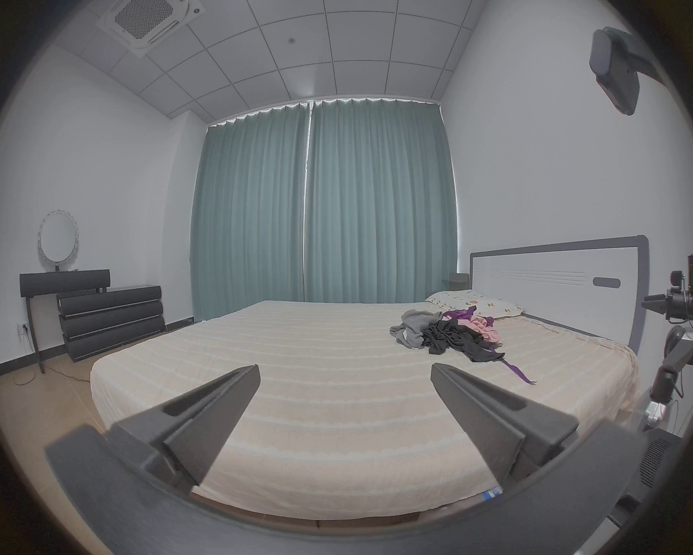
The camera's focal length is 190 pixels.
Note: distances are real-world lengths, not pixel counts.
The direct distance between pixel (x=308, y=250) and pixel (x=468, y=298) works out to one hundred fifty-seven centimetres.
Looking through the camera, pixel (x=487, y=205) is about one hundred thirty centimetres away.
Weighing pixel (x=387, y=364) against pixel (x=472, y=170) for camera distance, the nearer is pixel (x=387, y=364).
